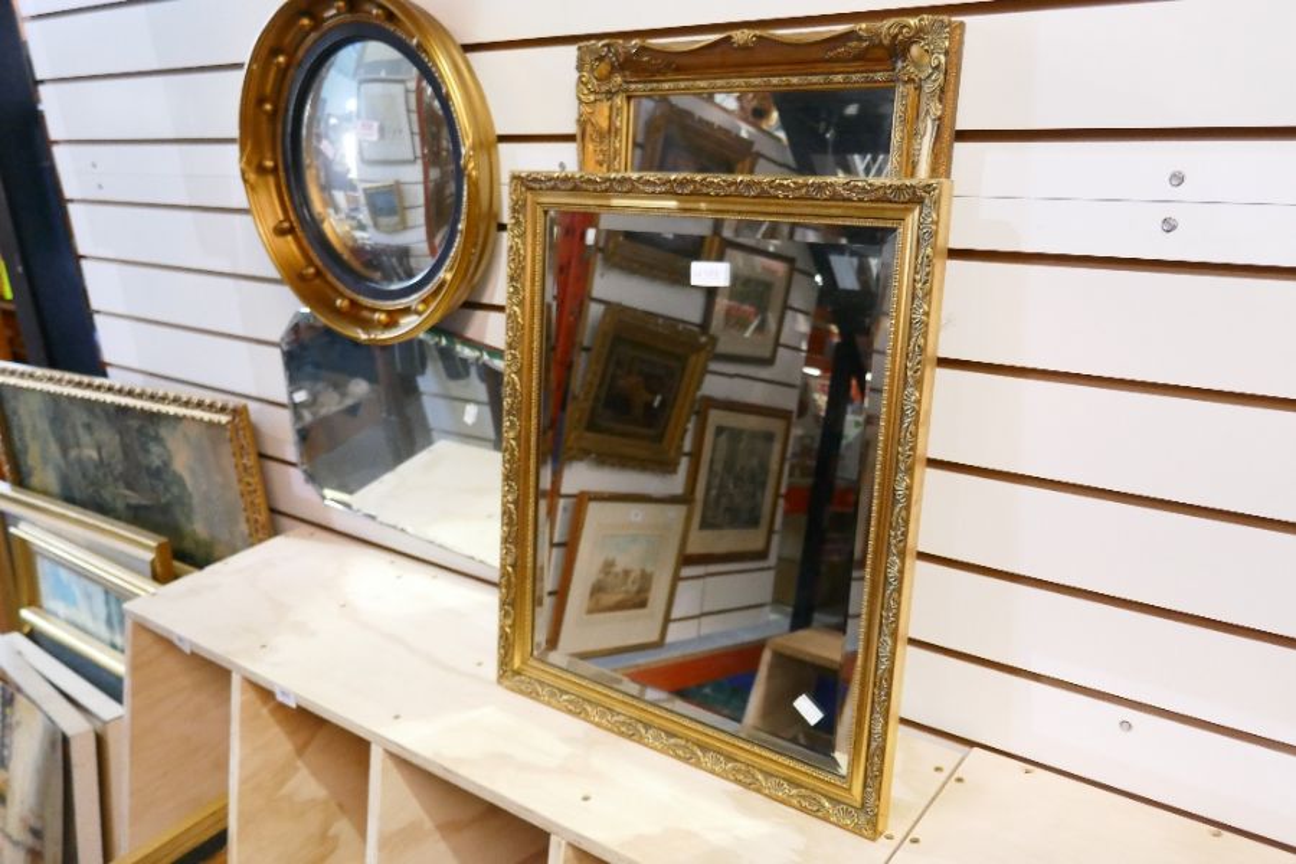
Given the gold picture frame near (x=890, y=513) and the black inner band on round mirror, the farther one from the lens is the black inner band on round mirror.
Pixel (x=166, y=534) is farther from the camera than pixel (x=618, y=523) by 2 ft.
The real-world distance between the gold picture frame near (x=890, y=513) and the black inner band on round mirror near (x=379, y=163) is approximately 3 ft.
